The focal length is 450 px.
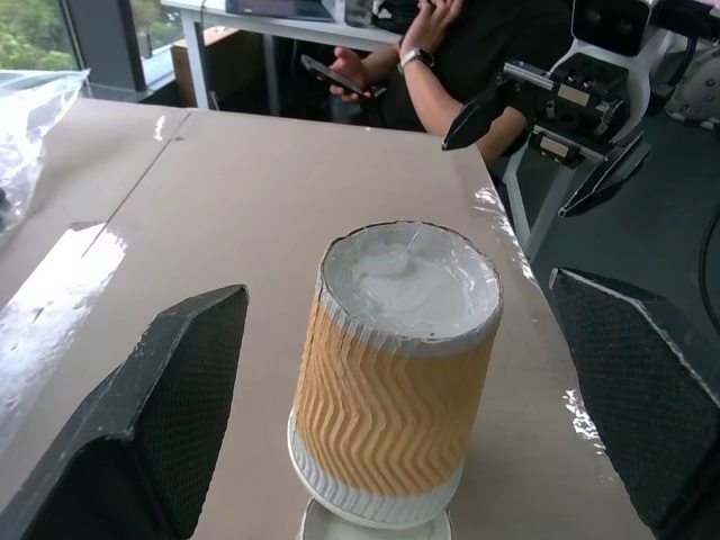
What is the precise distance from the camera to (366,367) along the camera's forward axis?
0.15 meters

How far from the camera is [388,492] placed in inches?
6.81

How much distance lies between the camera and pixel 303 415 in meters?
0.18

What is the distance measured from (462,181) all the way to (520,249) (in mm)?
135

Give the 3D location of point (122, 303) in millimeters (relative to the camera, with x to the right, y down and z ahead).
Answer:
(-185, 24, 345)

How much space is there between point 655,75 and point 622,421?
287 mm

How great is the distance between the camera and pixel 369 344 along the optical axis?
0.466 feet

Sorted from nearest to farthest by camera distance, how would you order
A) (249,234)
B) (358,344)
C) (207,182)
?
(358,344) < (249,234) < (207,182)

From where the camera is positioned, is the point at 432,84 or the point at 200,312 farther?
the point at 432,84

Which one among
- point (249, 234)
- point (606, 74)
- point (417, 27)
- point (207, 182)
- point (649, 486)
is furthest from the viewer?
point (417, 27)

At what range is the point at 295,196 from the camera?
485mm

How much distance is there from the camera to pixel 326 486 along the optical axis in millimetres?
180

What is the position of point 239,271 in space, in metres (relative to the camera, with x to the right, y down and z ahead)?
(-0.104, -0.001, 0.385)

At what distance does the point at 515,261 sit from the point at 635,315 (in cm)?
37.9

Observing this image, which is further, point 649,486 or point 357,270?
point 357,270

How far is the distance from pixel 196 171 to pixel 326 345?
16.27 inches

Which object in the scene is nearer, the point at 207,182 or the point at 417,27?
the point at 207,182

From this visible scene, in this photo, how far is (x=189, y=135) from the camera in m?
0.57

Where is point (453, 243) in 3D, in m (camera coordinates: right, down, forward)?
(0.036, -0.011, 0.172)

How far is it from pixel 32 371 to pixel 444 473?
0.27 meters

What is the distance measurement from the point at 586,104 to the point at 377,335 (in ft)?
0.74

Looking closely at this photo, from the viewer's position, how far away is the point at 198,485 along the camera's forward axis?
7.1cm

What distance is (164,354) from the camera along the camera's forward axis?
0.07m
